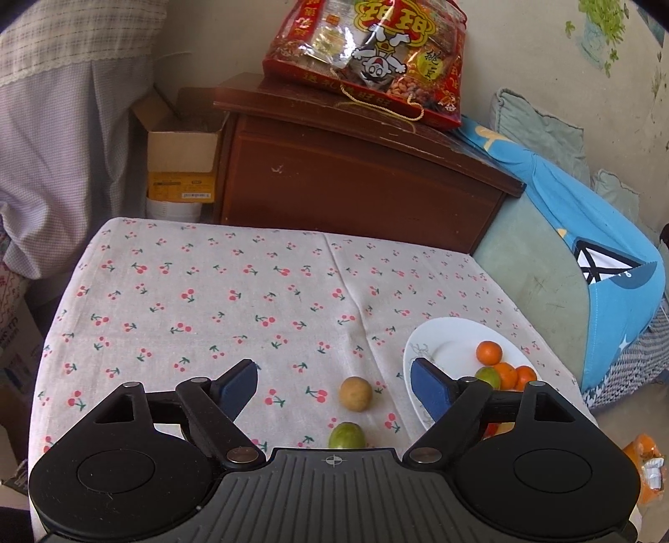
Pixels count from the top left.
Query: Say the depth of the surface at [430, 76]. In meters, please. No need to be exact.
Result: 0.48 meters
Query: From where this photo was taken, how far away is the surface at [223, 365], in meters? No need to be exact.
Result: 0.24 meters
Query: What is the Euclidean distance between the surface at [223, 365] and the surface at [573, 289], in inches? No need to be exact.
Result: 18 inches
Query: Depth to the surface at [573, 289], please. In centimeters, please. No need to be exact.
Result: 36 centimeters
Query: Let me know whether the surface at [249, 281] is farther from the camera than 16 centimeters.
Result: yes
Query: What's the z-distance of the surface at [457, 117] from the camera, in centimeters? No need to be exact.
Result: 53 centimeters
